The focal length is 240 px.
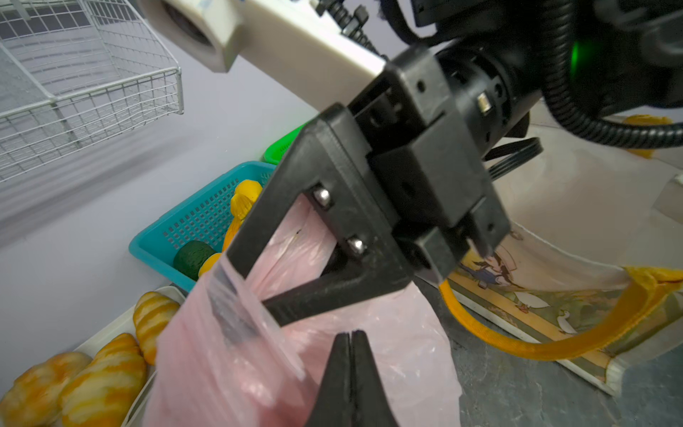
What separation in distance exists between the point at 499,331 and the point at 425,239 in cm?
33.9

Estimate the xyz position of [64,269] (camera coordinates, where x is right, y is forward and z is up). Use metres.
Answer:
(-0.404, 0.344, -0.080)

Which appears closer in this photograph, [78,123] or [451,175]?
[451,175]

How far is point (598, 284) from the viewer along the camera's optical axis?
0.187m

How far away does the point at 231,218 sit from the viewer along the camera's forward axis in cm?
50.1

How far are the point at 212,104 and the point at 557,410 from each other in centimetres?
66.3

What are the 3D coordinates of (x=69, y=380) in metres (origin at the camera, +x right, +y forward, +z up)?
(-0.340, 0.295, -0.196)

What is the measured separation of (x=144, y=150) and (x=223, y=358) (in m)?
0.449

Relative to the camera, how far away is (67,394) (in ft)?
0.909

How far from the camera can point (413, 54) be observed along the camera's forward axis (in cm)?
6.5

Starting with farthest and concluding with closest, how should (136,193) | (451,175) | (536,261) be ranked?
(136,193), (536,261), (451,175)

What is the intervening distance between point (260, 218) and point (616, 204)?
0.400 m

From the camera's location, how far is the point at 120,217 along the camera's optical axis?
38.5cm

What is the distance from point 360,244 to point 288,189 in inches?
1.22

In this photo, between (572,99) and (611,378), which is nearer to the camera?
(572,99)

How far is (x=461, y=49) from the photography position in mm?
108

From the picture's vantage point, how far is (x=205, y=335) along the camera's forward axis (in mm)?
78

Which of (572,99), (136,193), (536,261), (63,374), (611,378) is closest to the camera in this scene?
(572,99)

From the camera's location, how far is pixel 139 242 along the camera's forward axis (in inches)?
14.46

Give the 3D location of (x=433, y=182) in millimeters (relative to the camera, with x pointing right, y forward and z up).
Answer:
(25, 69, 7)

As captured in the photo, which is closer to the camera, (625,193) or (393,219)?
(393,219)

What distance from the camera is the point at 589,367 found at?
0.283m

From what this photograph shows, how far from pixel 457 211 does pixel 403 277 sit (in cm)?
3.0
